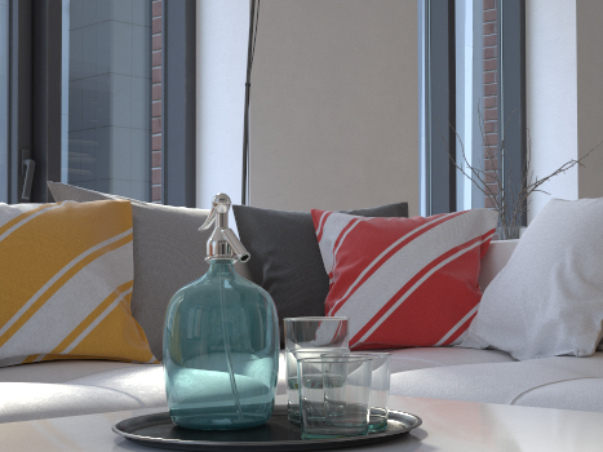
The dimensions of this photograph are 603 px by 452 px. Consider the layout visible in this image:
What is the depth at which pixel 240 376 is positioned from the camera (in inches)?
49.2

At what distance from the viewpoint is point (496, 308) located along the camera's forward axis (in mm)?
2794

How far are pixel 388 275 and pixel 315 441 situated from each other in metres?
1.90

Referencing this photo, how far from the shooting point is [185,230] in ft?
9.66

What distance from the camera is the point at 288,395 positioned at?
132 cm

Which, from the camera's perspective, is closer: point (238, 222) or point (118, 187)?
point (238, 222)

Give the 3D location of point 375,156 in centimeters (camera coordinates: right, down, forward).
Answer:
(32, -30, 503)

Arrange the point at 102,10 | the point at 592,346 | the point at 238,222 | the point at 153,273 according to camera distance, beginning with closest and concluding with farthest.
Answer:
the point at 592,346 → the point at 153,273 → the point at 238,222 → the point at 102,10

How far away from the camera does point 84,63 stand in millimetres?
4608

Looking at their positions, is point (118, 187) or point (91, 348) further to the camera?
point (118, 187)

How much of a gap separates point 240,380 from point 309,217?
6.76 feet

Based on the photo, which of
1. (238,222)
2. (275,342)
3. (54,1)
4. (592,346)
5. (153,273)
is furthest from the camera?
(54,1)

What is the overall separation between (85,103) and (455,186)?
6.95 feet

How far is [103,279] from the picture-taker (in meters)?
2.60

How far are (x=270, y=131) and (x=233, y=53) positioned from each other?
343 millimetres

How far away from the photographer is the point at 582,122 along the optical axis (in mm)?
6153

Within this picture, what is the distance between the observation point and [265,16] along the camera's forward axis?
15.2 ft

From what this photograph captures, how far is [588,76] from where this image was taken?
6203 millimetres

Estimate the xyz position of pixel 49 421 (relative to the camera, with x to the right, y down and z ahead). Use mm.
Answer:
(-296, 231, 1385)

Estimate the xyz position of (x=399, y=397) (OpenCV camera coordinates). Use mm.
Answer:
(139, 242, 1609)

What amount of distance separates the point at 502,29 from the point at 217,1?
7.48 ft

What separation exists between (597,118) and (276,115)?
237 centimetres

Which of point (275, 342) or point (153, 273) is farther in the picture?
point (153, 273)
